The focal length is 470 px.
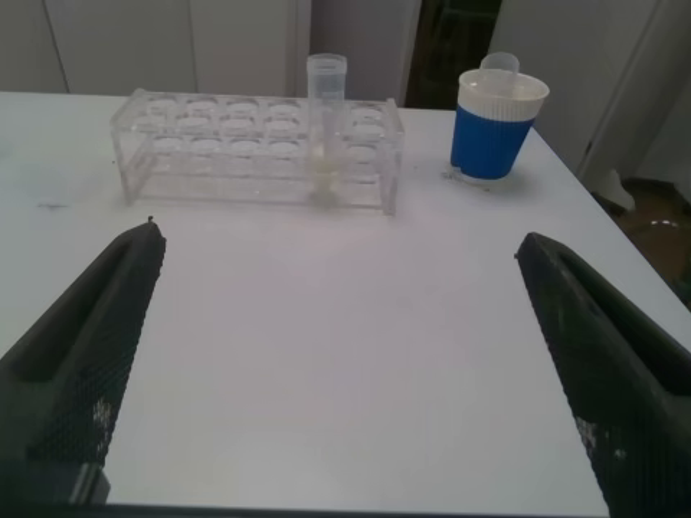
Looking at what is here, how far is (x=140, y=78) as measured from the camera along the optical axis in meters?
1.326

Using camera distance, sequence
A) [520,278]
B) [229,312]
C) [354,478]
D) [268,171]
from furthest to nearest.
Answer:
[268,171] > [520,278] > [229,312] > [354,478]

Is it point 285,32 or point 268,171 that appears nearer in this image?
point 268,171

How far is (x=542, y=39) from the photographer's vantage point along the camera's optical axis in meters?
1.479

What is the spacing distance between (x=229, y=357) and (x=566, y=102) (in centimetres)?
161.0

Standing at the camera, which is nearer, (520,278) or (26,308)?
(26,308)

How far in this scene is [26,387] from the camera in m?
0.067

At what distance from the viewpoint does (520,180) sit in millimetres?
487

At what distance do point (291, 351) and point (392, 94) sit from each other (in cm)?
108.9

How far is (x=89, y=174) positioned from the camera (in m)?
0.431

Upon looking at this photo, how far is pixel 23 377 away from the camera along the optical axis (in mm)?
70

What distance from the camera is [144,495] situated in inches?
8.49

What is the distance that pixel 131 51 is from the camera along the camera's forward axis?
127.7 cm

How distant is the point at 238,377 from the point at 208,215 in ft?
0.566

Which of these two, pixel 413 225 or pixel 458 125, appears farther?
pixel 458 125

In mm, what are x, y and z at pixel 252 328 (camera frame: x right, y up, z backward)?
(-61, -46, -303)

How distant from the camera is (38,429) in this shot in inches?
2.42

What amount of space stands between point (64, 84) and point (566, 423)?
61.85 inches

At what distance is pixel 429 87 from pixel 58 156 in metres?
2.560

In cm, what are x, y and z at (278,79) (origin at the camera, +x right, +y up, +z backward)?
(-16.0, 42.3, -109.6)

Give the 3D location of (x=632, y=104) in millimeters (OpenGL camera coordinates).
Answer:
(919, 498, -1592)

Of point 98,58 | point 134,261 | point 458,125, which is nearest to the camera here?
point 134,261

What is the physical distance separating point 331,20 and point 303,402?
1.146m
